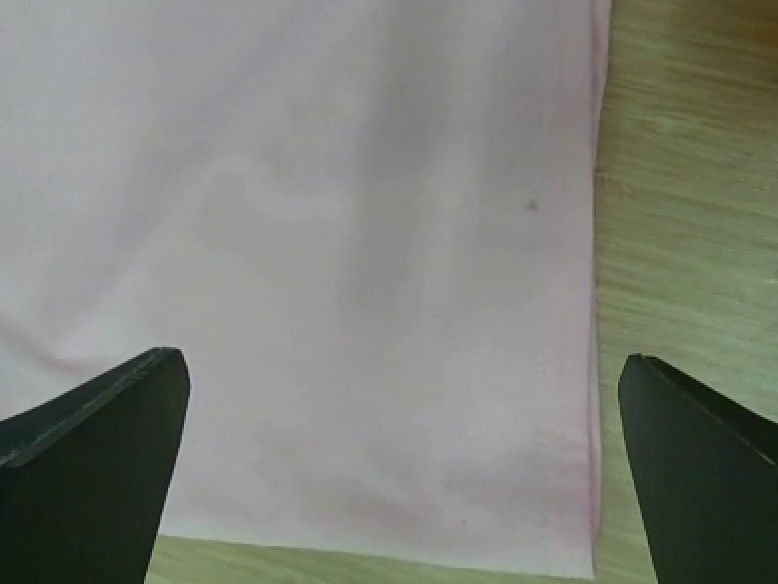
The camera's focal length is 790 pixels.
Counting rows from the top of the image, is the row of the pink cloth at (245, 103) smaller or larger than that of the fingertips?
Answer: smaller
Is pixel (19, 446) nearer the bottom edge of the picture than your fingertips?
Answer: yes
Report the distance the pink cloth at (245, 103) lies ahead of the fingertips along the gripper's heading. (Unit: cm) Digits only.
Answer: 14.0
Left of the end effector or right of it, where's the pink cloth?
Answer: left
